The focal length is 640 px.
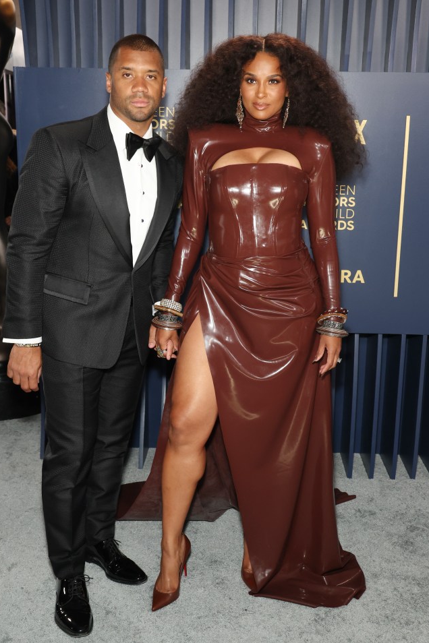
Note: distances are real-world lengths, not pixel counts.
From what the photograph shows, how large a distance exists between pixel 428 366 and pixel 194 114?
6.76 ft

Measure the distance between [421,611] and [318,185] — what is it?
163 centimetres

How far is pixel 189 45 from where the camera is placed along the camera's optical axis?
3.41m

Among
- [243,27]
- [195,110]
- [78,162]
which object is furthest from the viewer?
[243,27]

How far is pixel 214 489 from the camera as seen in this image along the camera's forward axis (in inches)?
115

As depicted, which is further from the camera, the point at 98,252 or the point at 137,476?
the point at 137,476

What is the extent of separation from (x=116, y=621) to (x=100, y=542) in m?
0.39

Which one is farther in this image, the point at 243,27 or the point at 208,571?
the point at 243,27

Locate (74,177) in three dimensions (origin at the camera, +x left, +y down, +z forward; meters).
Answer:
(0.46, -0.48, 2.10)

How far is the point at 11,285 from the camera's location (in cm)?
212

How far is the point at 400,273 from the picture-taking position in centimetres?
328

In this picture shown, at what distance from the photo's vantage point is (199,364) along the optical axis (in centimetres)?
231

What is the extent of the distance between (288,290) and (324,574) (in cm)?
114

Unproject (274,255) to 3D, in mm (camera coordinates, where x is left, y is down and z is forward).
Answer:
(-220, -242, 2316)

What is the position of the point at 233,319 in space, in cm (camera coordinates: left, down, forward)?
(-7, -1, 232)

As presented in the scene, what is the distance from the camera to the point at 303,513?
2.51 meters

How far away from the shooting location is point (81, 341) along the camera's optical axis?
2.20 m

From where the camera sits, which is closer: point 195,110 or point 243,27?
point 195,110

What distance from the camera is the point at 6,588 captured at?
2472 millimetres

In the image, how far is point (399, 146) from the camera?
10.3 feet

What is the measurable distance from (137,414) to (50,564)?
116 cm

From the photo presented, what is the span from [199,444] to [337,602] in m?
0.80

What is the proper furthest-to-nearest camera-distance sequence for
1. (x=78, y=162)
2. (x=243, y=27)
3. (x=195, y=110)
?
(x=243, y=27) > (x=195, y=110) > (x=78, y=162)
